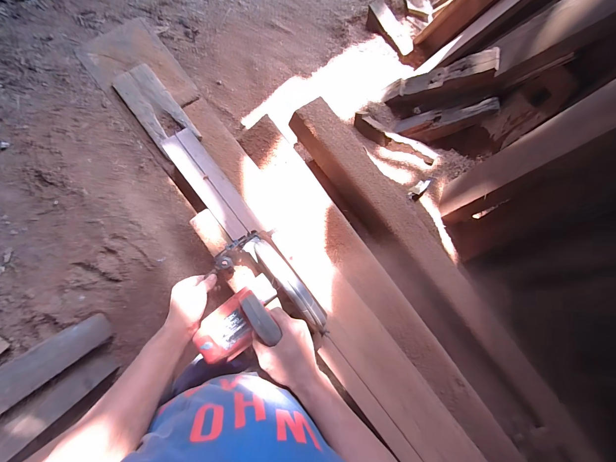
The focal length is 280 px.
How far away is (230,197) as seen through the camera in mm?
627

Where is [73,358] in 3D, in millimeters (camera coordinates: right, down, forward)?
(-907, 490, 1074)

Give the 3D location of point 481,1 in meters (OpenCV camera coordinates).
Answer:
(0.682, -0.905, 1.097)

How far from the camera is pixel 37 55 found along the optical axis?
1369 mm

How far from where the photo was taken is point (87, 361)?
3.723 feet

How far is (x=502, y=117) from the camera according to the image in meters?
0.963

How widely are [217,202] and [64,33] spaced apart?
60.59 inches

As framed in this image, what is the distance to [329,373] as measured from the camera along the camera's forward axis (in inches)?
23.43

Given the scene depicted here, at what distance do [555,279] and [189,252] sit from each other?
1521mm

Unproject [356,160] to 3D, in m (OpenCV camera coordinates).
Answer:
(0.143, -0.208, 0.826)

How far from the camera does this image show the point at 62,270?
127.6 centimetres

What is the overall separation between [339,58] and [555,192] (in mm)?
1095

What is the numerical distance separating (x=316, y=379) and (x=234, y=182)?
1.700 feet

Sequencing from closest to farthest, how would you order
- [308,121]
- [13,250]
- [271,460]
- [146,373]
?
1. [271,460]
2. [146,373]
3. [308,121]
4. [13,250]

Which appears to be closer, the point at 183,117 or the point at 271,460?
the point at 271,460

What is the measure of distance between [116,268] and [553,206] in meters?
1.757

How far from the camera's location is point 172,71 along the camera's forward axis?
0.764 metres

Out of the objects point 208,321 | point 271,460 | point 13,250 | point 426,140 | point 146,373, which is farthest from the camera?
point 13,250

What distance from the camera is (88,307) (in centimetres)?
127.2

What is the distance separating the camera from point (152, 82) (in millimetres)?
736

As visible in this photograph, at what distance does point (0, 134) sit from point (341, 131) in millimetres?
1658

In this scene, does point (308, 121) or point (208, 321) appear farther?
point (308, 121)

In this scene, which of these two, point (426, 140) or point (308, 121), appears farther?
point (426, 140)
